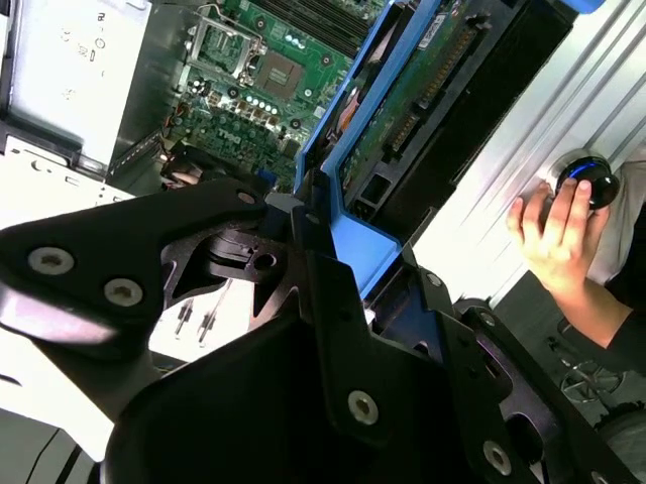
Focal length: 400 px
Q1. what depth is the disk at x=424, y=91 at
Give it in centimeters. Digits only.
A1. 12

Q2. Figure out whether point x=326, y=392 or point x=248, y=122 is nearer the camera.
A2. point x=326, y=392

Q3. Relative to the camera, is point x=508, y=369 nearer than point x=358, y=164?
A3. Yes

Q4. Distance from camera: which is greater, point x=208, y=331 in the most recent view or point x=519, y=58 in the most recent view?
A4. point x=208, y=331 in the most recent view

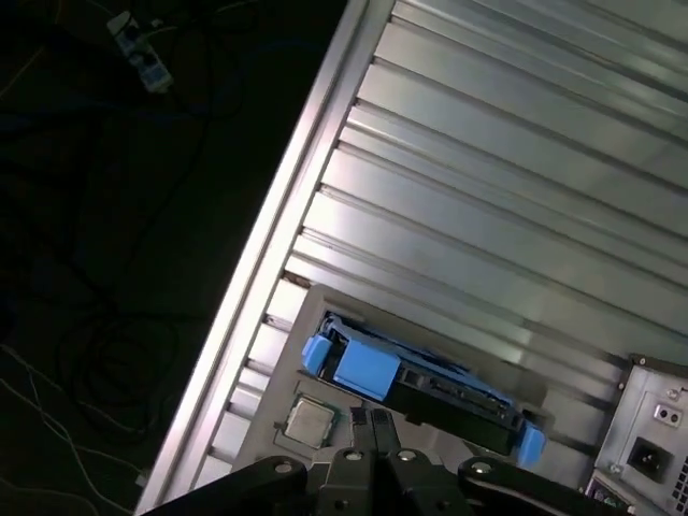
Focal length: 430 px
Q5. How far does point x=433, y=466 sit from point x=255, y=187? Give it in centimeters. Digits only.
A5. 114

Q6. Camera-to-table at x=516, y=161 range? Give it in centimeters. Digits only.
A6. 37

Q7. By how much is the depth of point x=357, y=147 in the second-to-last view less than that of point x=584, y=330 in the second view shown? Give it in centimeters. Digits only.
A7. 21

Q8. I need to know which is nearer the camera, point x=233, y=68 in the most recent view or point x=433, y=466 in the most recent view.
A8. point x=433, y=466 in the most recent view

